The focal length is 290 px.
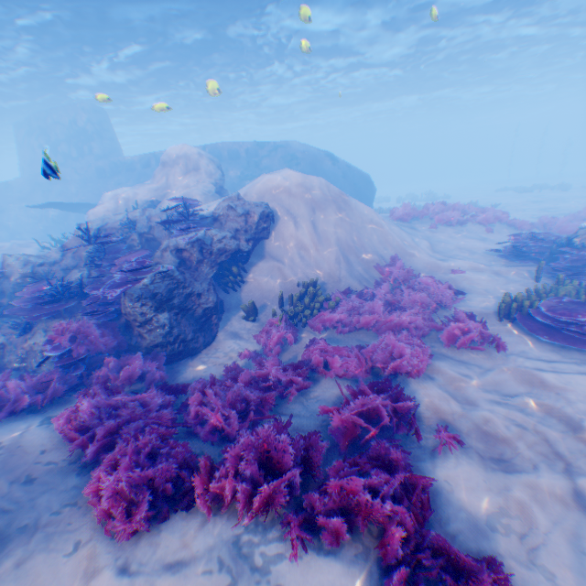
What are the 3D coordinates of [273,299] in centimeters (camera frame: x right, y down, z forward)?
(-59, 20, 871)

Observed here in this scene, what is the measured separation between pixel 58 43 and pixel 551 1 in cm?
3087

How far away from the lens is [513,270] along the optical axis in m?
10.3

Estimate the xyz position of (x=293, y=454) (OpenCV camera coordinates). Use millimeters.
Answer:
(5, 1773, 3215)

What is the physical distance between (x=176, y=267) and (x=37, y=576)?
5363mm

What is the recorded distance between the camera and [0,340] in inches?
273

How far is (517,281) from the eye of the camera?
9.37m

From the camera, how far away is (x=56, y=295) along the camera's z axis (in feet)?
22.0

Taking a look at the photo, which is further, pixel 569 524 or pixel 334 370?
pixel 334 370

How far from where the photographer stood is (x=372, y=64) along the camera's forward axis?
86.6 ft

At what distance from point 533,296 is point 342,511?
6956mm

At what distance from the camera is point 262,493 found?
2840 mm

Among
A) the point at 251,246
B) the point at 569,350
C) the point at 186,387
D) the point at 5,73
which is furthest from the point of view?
the point at 5,73

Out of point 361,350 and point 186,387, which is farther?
point 361,350

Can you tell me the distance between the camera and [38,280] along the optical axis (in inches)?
308

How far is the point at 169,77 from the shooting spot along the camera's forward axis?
2447cm

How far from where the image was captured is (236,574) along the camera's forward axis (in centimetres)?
265

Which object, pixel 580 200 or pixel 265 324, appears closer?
pixel 265 324

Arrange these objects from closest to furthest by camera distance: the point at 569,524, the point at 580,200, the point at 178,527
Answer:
the point at 178,527, the point at 569,524, the point at 580,200

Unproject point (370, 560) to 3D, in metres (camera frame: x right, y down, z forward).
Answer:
(0.75, 2.61, 2.85)

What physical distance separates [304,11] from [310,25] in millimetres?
12764

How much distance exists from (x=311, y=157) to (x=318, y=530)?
21.1 m

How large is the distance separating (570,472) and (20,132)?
38.6 metres
